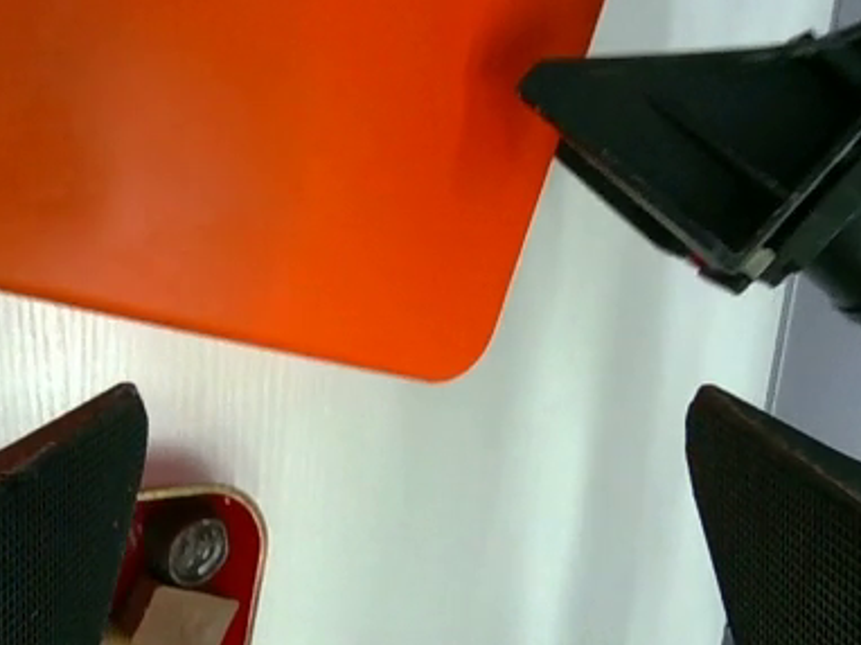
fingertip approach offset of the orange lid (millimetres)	95
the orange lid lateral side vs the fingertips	left
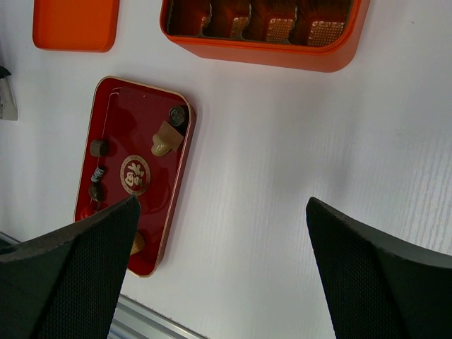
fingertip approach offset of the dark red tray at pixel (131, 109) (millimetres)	220
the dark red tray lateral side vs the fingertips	left
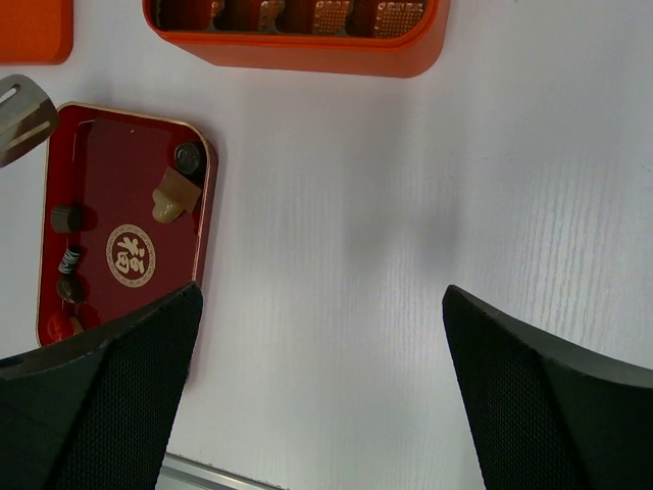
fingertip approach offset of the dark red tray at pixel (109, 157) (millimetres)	196
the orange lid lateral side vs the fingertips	left
